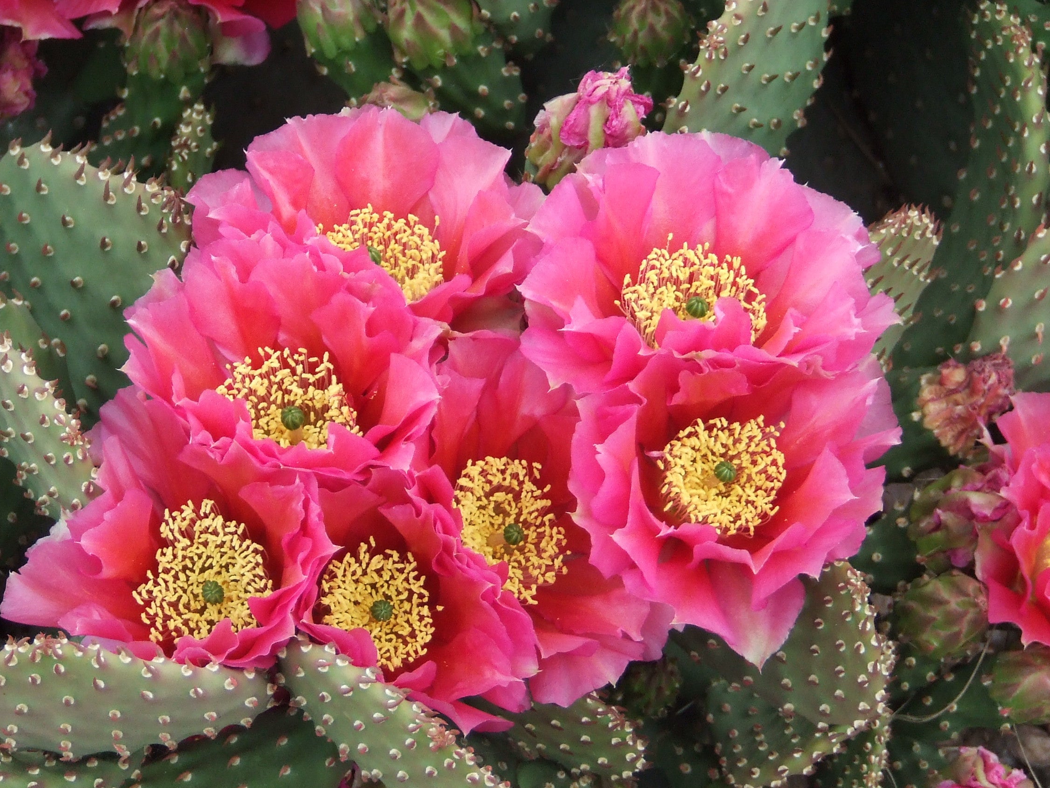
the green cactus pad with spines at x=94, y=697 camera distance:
37.3 cm
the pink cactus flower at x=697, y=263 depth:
40.8 cm
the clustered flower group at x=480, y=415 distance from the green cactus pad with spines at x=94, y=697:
11.3 cm
